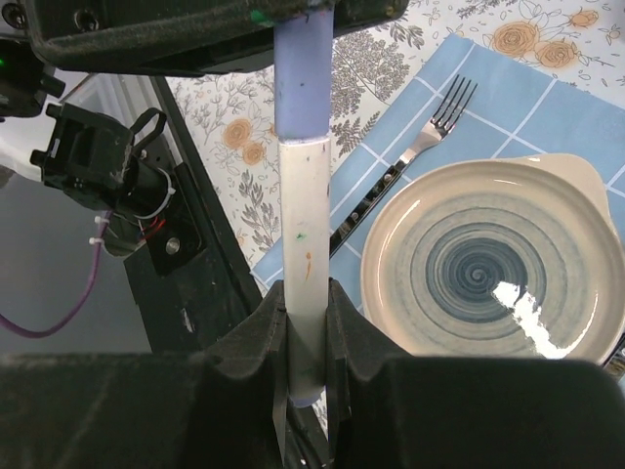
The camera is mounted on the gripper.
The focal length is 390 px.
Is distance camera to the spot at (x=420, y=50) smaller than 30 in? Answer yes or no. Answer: Yes
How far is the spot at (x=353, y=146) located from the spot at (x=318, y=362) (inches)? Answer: 12.2 in
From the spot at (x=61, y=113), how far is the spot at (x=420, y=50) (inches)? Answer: 13.6 in
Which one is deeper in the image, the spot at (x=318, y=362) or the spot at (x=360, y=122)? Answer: The spot at (x=360, y=122)
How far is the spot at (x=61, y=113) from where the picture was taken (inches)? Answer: 13.1 in
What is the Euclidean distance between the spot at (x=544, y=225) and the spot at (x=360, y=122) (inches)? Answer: 7.7 in
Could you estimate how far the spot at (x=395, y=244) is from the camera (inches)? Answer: 13.0 in
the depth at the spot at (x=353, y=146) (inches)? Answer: 15.3 in
